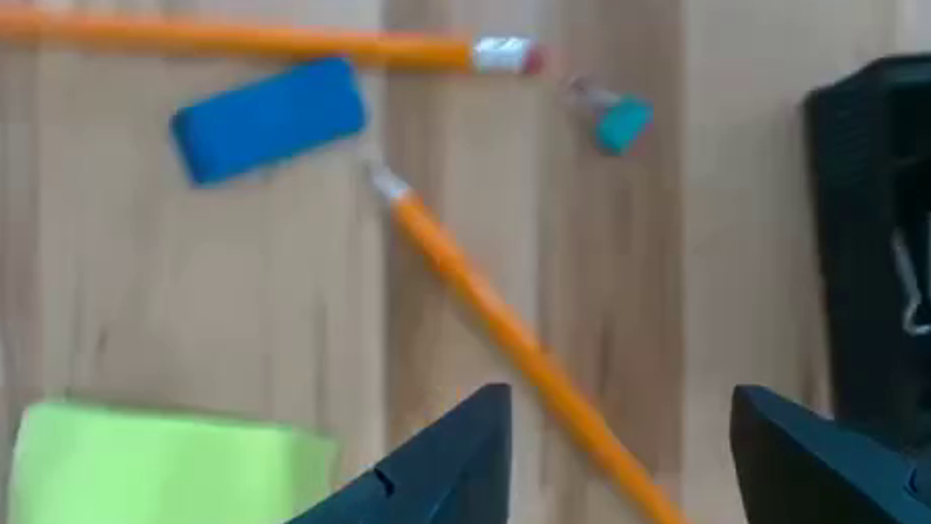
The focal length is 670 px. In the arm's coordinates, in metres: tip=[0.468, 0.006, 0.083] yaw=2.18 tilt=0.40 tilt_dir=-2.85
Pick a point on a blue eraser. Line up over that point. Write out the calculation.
Blue eraser: pixel (268, 120)
Where the gripper would land: (565, 366)
Gap right in the picture ≈ -0.080 m
Gap up in the picture ≈ 0.065 m
Picture right, in the arm's axes = (cos(yaw), sin(yaw)) = (cos(2.18), sin(2.18)) = (-0.572, 0.820)
Picture up, in the arm's axes = (-sin(yaw), cos(yaw)) = (-0.820, -0.572)
Move = gap right × picture right + gap up × picture up = -0.080 × (-0.572, 0.820) + 0.065 × (-0.820, -0.572) = (-0.008, -0.103) m
Target = tip + move = (0.468, 0.006) + (-0.008, -0.103) = (0.460, -0.097) m
Length of the move = √((-0.008)² + (-0.103)²) = 0.103 m
Already lined up (within 0.02 m)? 0.103 ≥ 0.02, so no
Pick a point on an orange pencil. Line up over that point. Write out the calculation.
Orange pencil: pixel (555, 409)
Where the gripper would land: (565, 366)
Gap right in the picture ≈ -0.003 m
Gap up in the picture ≈ -0.013 m
Picture right, in the arm's axes = (cos(yaw), sin(yaw)) = (cos(2.18), sin(2.18)) = (-0.572, 0.820)
Picture up, in the arm's axes = (-sin(yaw), cos(yaw)) = (-0.820, -0.572)
Move = gap right × picture right + gap up × picture up = -0.003 × (-0.572, 0.820) + (-0.013) × (-0.820, -0.572) = (0.012, 0.005) m
Target = tip + move = (0.468, 0.006) + (0.012, 0.005) = (0.480, 0.011) m
Length of the move = √(0.012² + 0.005²) = 0.013 m
Already lined up (within 0.02 m)? 0.013 < 0.02, so yes
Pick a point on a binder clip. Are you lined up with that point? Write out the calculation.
Binder clip: pixel (919, 253)
Where the gripper would land: (565, 366)
Gap right in the picture ≈ 0.106 m
Gap up in the picture ≈ 0.033 m
Picture right, in the arm's axes = (cos(yaw), sin(yaw)) = (cos(2.18), sin(2.18)) = (-0.572, 0.820)
Picture up, in the arm's axes = (-sin(yaw), cos(yaw)) = (-0.820, -0.572)
Move = gap right × picture right + gap up × picture up = 0.106 × (-0.572, 0.820) + 0.033 × (-0.820, -0.572) = (-0.088, 0.068) m
Target = tip + move = (0.468, 0.006) + (-0.088, 0.068) = (0.380, 0.074) m
Length of the move = √((-0.088)² + 0.068²) = 0.111 m
Lined up (within 0.02 m)? 0.111 ≥ 0.02, so no
